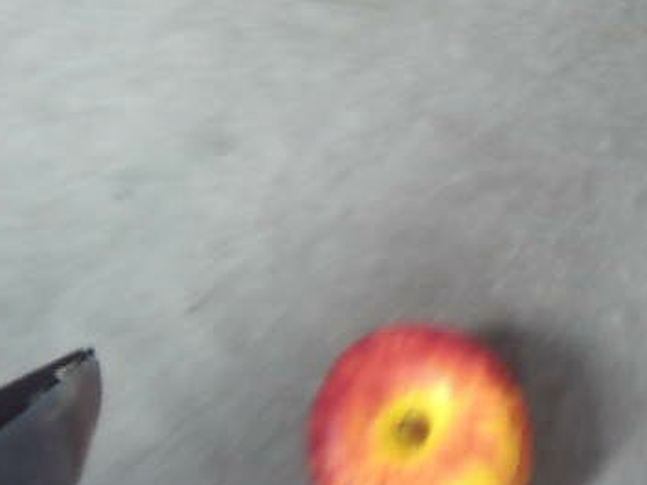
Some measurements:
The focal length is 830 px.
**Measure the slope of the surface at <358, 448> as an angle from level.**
approx. 6°

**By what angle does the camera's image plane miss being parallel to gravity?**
approx. 60°

